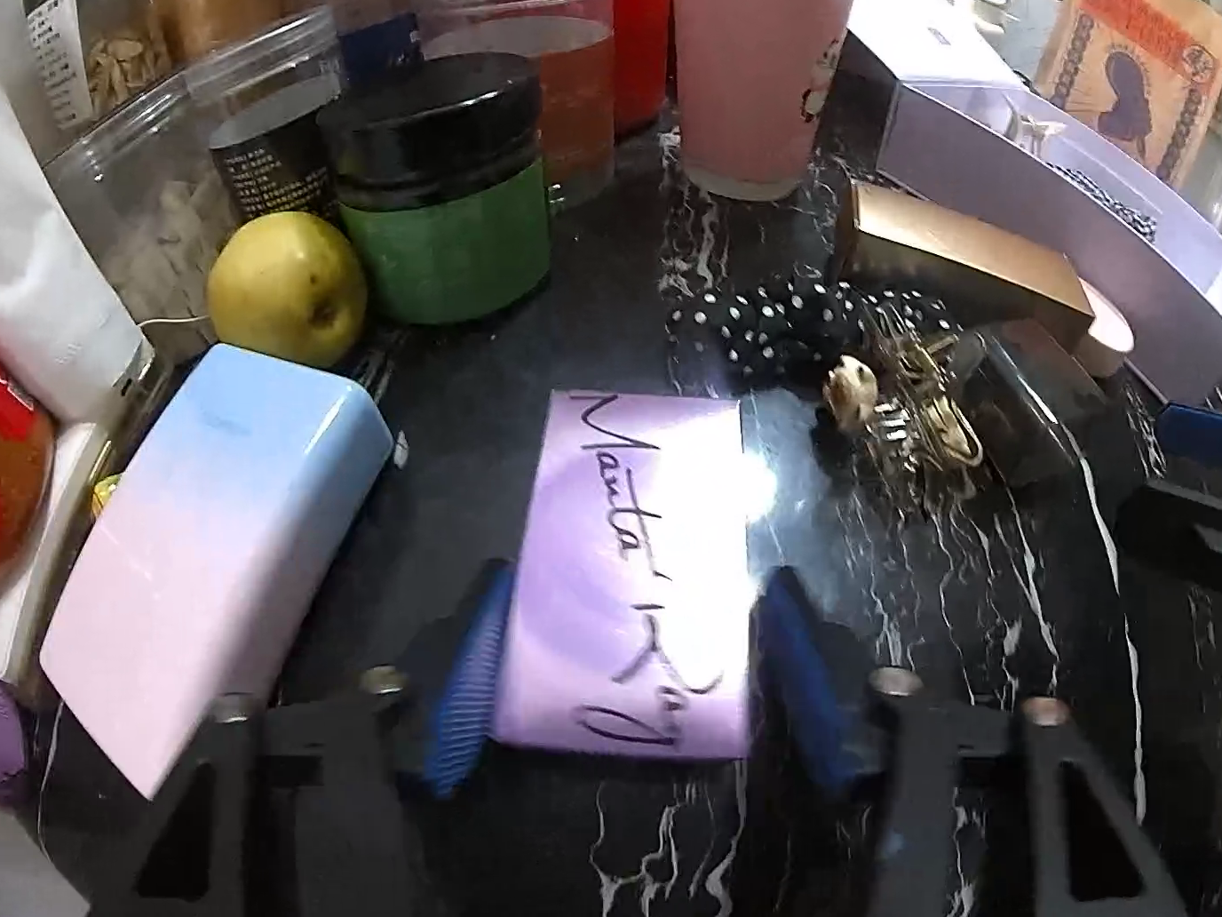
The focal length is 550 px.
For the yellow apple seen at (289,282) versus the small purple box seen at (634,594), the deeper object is the yellow apple.
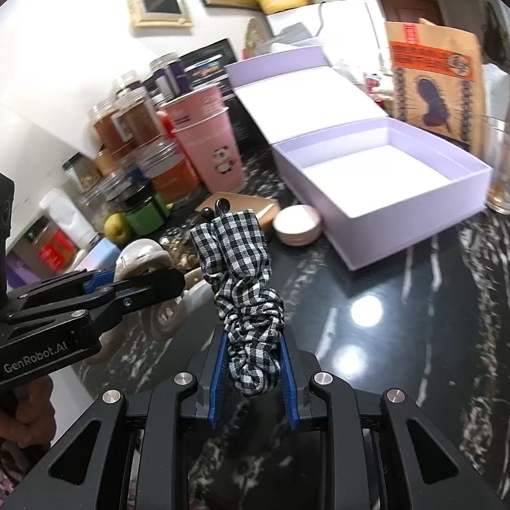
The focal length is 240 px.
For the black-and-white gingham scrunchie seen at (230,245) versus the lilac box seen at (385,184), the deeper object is the lilac box.
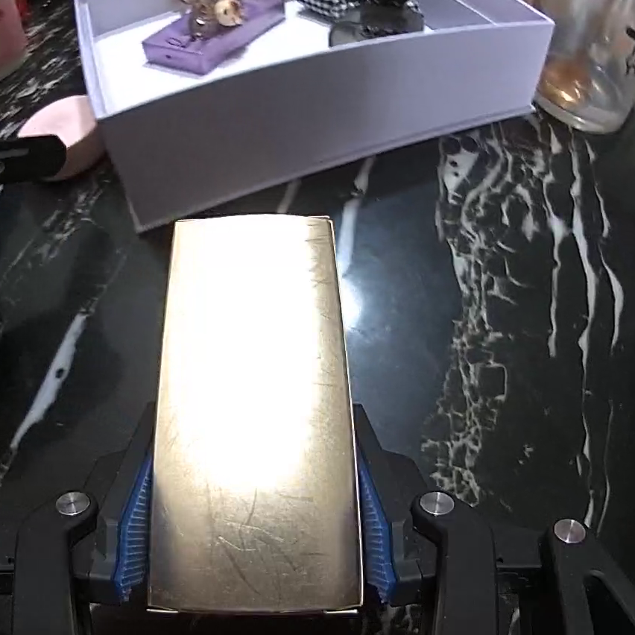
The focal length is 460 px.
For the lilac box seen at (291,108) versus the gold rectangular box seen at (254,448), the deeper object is the lilac box.
